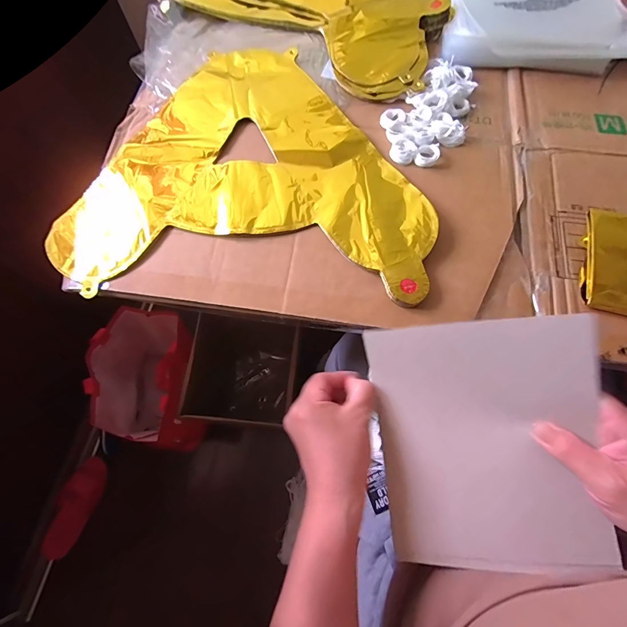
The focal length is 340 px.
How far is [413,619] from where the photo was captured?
0.299 metres

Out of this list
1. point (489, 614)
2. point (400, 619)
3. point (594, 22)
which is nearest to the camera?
point (489, 614)

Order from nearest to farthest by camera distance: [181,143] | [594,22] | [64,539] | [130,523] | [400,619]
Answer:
[400,619]
[181,143]
[594,22]
[64,539]
[130,523]

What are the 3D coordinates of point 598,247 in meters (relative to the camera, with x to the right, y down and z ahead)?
(0.288, -0.066, 0.347)

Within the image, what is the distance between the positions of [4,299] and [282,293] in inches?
59.66

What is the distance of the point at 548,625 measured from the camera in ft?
0.622

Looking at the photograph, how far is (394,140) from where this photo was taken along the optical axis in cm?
40.3

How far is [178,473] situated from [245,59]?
4.417 ft

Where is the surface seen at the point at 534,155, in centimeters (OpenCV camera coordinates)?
(25.9, -18.5, 40.2)

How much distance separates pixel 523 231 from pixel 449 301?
0.126m

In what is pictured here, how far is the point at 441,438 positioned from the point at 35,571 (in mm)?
1277

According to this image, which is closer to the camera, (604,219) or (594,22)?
(604,219)

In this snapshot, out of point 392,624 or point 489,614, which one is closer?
point 489,614

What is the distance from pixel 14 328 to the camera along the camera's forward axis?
1314 mm

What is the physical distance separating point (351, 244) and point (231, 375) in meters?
0.816

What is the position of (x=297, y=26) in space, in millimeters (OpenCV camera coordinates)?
(-23, -412, 492)

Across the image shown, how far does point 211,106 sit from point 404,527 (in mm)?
508

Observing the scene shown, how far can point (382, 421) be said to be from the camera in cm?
31.5

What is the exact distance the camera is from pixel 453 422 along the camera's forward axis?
0.290m

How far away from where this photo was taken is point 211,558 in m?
1.284

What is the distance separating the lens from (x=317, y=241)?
0.362 m

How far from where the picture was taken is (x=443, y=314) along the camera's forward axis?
331mm

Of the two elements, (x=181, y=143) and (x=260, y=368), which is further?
(x=260, y=368)
